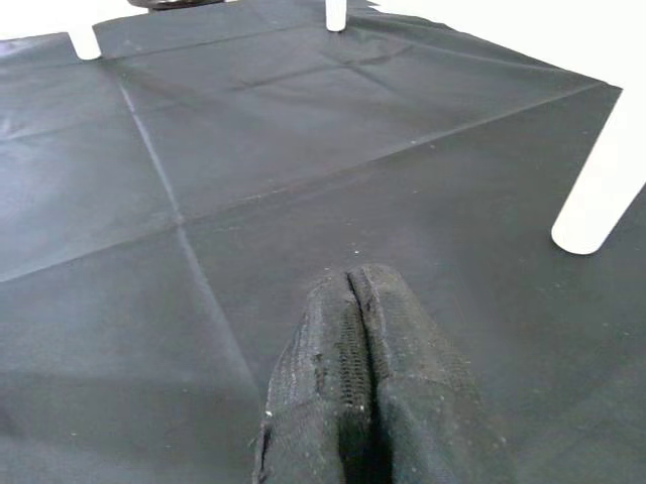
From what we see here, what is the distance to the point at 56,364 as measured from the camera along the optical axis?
0.266 metres

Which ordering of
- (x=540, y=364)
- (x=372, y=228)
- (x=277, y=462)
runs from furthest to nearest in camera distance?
(x=372, y=228), (x=540, y=364), (x=277, y=462)

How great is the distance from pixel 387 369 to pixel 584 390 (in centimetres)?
25.4

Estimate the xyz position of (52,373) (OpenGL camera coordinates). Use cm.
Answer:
(-17.5, -8.5, -26.1)

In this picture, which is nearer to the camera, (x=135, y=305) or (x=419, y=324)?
(x=419, y=324)

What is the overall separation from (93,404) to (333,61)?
59.7cm

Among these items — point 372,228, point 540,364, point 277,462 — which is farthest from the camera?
point 372,228

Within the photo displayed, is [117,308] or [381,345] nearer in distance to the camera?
[381,345]

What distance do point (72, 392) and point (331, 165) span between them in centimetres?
30.6

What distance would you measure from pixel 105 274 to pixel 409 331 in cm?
31.8

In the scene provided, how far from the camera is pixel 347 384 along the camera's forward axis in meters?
0.063

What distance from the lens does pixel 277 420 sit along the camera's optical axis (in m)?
0.062

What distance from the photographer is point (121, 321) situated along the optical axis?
0.957 feet

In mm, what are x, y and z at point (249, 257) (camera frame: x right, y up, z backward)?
(-63, -13, -339)

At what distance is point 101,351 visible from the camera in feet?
0.897

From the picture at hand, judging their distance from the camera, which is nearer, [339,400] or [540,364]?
[339,400]

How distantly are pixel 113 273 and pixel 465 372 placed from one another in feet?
1.057

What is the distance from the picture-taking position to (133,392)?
0.251 m

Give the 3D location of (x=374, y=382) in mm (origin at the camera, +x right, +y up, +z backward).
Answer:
(8, -22, -65)

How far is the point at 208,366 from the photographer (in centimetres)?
26.5

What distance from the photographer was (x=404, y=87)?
1.953 feet

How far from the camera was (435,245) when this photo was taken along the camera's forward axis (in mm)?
350

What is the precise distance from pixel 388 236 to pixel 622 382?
19.2 centimetres
